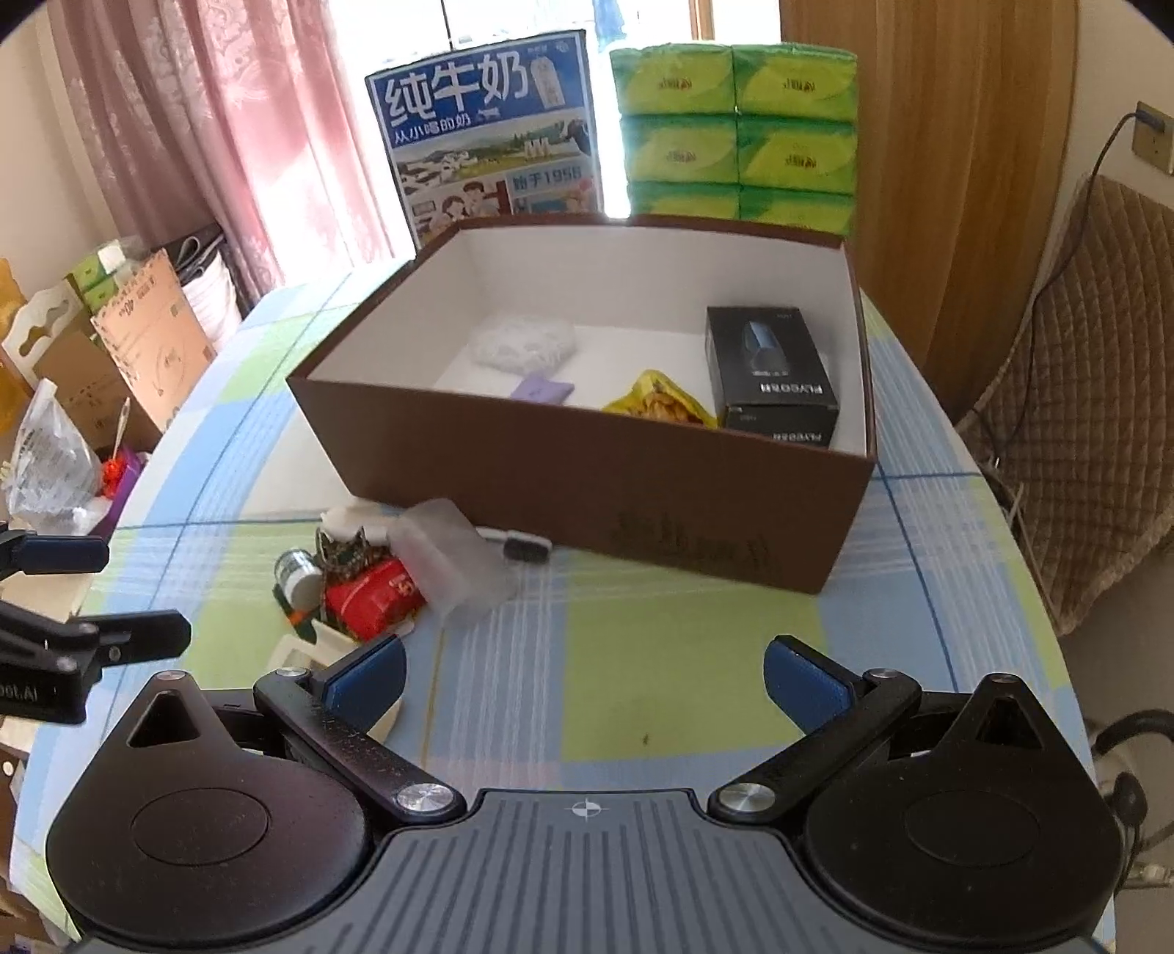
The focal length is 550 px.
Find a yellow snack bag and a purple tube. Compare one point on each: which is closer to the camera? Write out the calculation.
Yellow snack bag: pixel (661, 401), depth: about 39.3 cm
Purple tube: pixel (544, 387), depth: about 44.4 cm
Compare the depths: 39.3 < 44.4
Answer: yellow snack bag
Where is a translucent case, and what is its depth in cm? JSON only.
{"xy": [448, 558], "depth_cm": 31.3}
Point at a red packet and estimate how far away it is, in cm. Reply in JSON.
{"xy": [371, 593], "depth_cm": 31.4}
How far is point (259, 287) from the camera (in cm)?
142.2
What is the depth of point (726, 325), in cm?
40.7
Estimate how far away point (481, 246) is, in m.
0.466
